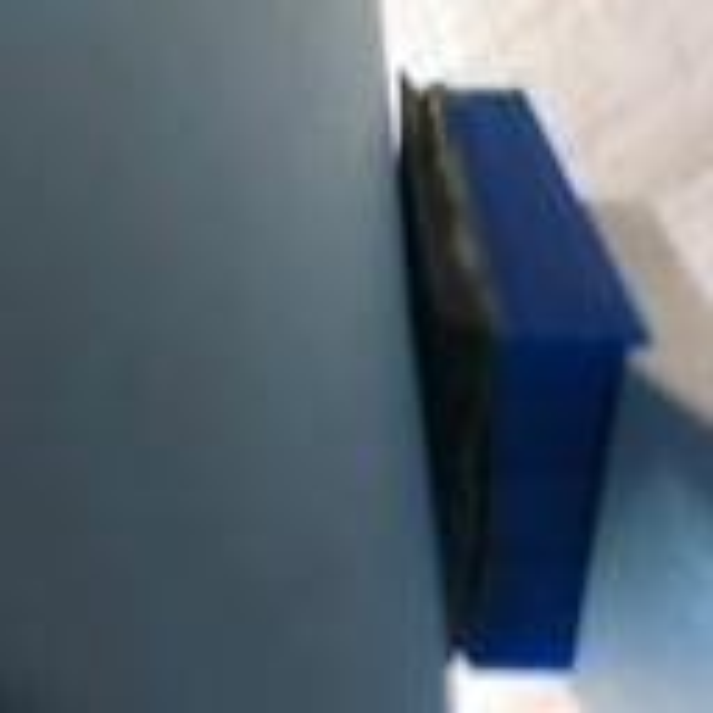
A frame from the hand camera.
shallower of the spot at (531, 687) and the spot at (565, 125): the spot at (565, 125)
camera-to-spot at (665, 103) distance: 16 cm
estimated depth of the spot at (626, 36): 16 cm
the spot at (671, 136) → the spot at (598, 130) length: 2 cm
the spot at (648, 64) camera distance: 16 cm
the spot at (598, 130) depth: 17 cm
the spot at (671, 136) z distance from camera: 17 cm
